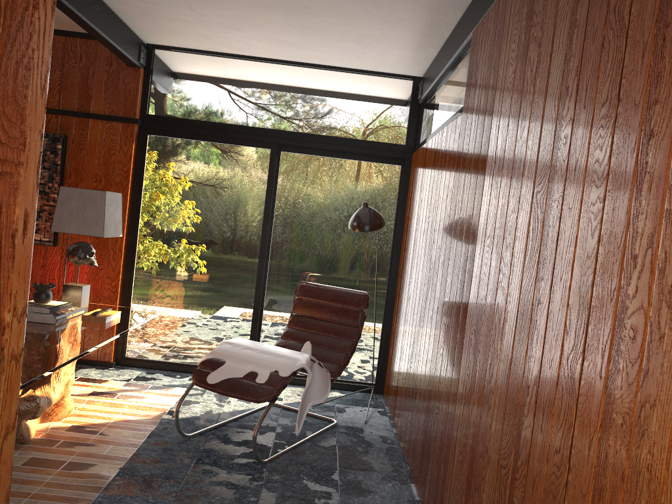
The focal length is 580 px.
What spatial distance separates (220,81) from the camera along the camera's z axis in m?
4.62

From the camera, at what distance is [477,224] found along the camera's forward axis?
7.94 ft

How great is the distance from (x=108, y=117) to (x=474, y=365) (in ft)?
11.7

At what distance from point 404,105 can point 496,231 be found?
2745mm

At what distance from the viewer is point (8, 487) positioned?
100 cm

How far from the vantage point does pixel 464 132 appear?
9.42ft

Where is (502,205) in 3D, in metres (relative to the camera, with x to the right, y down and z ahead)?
(0.60, -0.17, 2.10)

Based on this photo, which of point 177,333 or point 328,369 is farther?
point 177,333

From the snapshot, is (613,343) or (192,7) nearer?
(613,343)

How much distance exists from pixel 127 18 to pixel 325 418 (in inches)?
121

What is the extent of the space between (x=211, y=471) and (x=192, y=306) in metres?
1.93

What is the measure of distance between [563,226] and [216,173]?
11.6 feet

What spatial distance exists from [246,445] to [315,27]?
2631 millimetres

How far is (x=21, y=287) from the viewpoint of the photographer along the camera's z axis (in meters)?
0.97

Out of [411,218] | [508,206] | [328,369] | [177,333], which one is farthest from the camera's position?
[177,333]

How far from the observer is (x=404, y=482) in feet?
10.2

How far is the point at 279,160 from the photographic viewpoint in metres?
4.70

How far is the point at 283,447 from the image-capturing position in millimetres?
3405

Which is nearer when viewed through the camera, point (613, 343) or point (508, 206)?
point (613, 343)

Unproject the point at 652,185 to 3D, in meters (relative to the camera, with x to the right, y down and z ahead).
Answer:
(0.62, -0.13, 1.14)

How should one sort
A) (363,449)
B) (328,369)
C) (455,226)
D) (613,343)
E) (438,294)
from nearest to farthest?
(613,343) → (455,226) → (438,294) → (363,449) → (328,369)

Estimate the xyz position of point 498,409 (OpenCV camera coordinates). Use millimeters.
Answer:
(528, 513, 1891)

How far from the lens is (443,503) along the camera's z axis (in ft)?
8.05
